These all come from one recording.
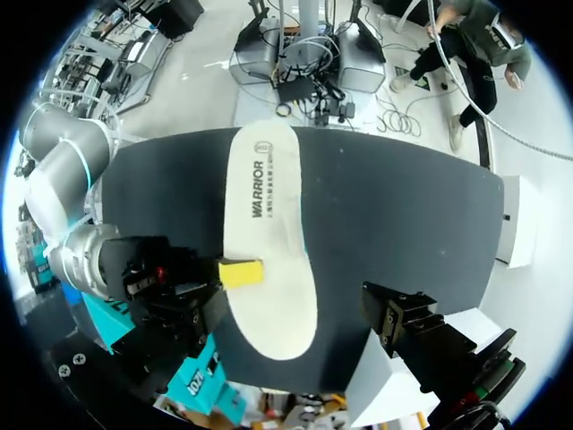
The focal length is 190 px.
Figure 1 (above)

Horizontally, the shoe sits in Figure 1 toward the right.
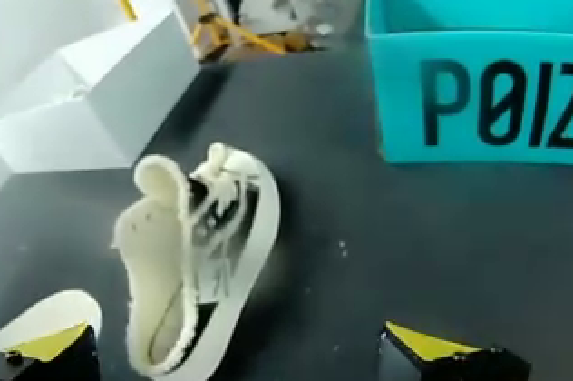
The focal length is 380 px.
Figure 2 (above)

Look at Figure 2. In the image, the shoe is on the left.
